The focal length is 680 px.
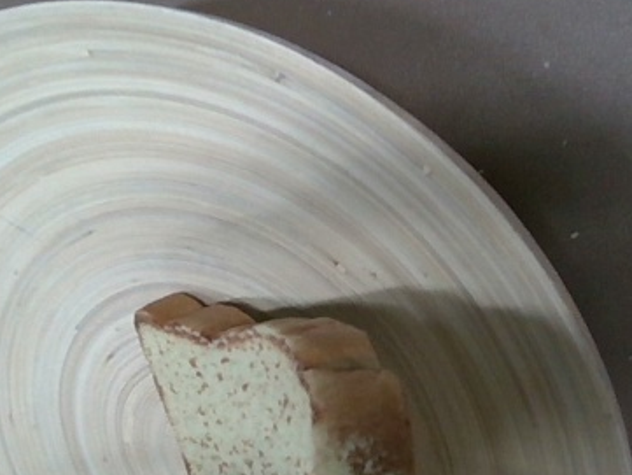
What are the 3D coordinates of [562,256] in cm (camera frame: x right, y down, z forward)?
(7.1, 0.5, 18.9)

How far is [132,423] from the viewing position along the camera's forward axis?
0.264 metres

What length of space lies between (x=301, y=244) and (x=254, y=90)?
0.045 metres

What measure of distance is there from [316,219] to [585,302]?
8.2cm

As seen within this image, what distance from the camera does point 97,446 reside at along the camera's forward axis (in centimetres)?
27.4

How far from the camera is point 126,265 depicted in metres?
0.240

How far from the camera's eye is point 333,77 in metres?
0.165

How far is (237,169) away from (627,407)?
0.134 meters

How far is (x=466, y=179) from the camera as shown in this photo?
0.154m

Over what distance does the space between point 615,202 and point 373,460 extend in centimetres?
10.9

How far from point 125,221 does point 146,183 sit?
0.064ft

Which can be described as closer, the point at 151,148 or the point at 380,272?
the point at 380,272

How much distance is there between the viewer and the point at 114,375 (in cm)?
26.1

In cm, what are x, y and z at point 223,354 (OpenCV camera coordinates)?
(-2.5, 3.2, 18.8)

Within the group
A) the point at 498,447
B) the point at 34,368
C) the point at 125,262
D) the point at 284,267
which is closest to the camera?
the point at 498,447

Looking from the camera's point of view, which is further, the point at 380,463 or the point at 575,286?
the point at 575,286

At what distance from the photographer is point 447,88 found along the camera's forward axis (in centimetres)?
19.6

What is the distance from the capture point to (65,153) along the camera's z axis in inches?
8.79

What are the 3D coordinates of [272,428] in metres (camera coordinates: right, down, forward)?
(-0.012, 0.051, 0.181)

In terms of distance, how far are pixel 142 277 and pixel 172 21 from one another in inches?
3.63

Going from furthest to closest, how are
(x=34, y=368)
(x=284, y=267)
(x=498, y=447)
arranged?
(x=34, y=368) > (x=284, y=267) > (x=498, y=447)

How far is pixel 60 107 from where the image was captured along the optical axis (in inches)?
8.40

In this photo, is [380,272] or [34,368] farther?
[34,368]
